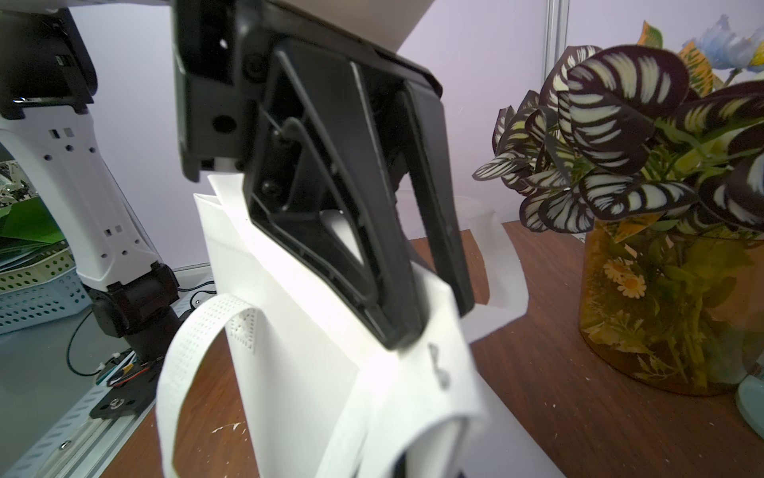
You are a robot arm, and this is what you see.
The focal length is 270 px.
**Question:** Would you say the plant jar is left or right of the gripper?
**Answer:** Right.

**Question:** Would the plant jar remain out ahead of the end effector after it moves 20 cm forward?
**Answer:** No.

